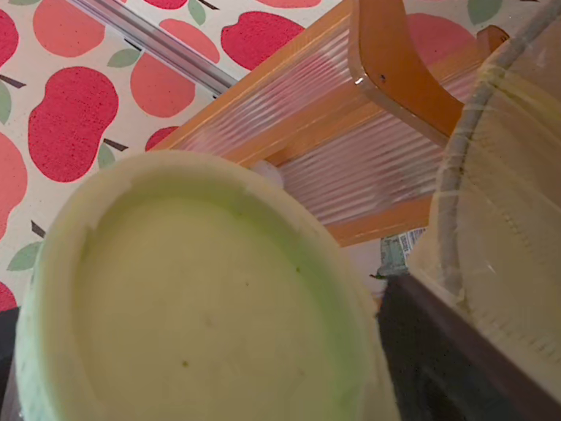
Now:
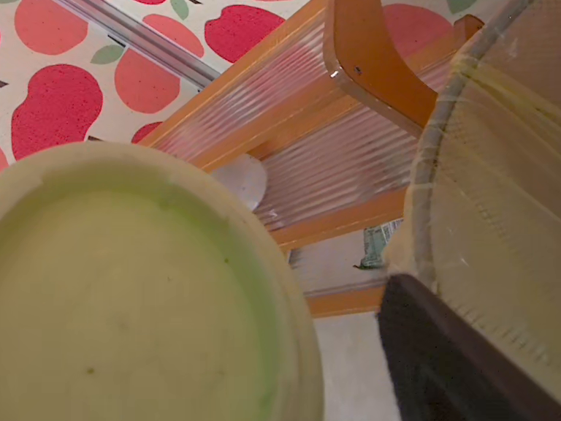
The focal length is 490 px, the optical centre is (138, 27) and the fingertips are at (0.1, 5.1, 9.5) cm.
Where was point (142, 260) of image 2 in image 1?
[221, 263]
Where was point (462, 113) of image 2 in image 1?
[488, 122]
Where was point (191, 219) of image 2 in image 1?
[263, 228]
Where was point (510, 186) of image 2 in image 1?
[536, 195]
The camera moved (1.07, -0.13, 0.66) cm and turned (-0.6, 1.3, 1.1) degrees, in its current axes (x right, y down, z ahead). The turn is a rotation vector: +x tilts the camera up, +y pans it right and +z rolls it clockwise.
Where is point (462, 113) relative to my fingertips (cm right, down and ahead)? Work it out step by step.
Match in image 1: (488, 122)
Lens distortion: small
With the camera's turn undone = (488, 122) rotated by (0.6, -1.3, -1.1) degrees = (473, 109)
Parallax in x = 473 - 462 = 11 px
Pixels from centre = 473 - 138 = 335 px
Depth = (focal length · move right - pixels from centre · move ahead) / parallax = (490 · 1.07 - 335 · 0.66) / 11 = (524.3 - 221.1) / 11 = 303.2 / 11 = 27.6 cm
Right of the camera ≈ 18.3 cm
Down from the camera ≈ 4.5 cm
Offset = (right, down, depth) - fingertips = (18.3, 4.5, 27.6) - (0.1, 5.1, 9.5) = (18.2, -0.6, 18.1) cm
Between the fingers? no
